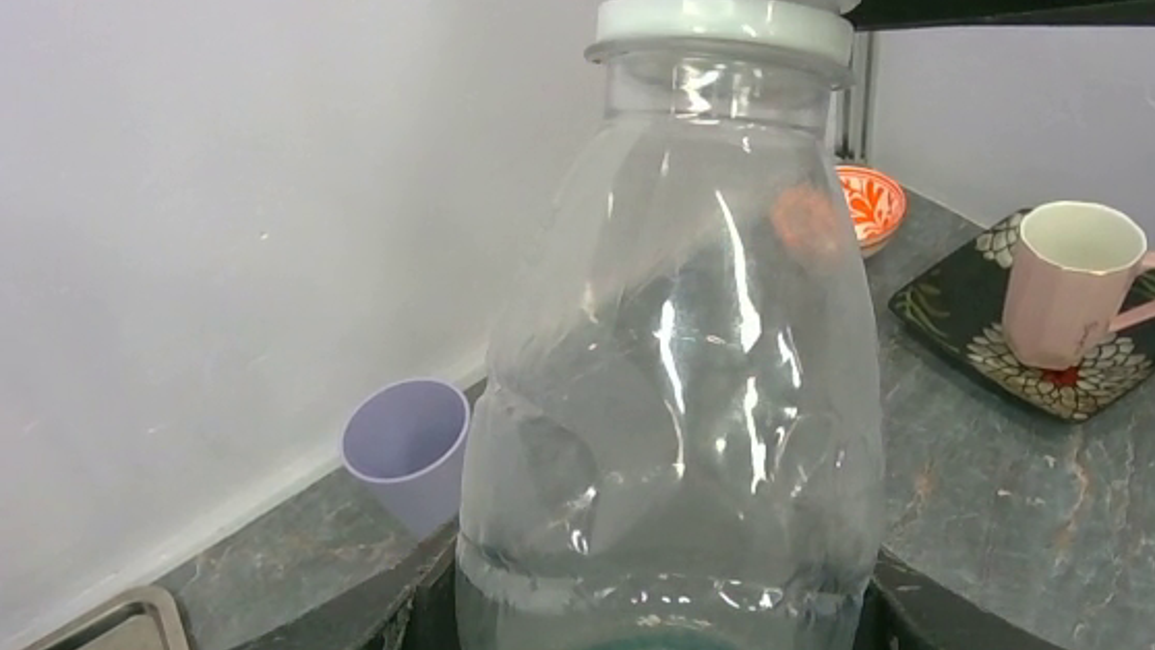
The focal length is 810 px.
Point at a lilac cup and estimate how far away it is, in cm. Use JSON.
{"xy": [404, 441], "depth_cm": 57.4}
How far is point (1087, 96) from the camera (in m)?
0.67
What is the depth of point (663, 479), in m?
0.09
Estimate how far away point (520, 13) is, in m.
0.60
